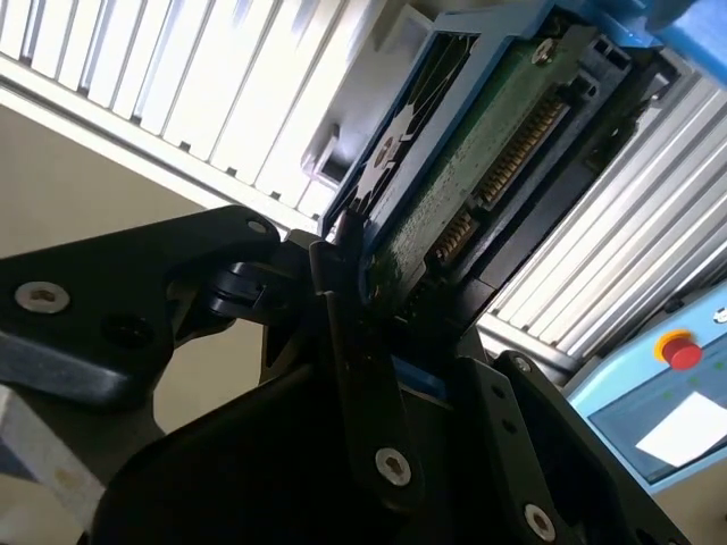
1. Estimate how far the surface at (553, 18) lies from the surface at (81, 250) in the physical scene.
Close to 108 millimetres.
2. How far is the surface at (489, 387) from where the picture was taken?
Maybe 96 millimetres.
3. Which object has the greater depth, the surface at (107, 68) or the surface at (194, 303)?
The surface at (107, 68), by depth.
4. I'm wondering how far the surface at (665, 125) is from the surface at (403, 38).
219 millimetres or so.
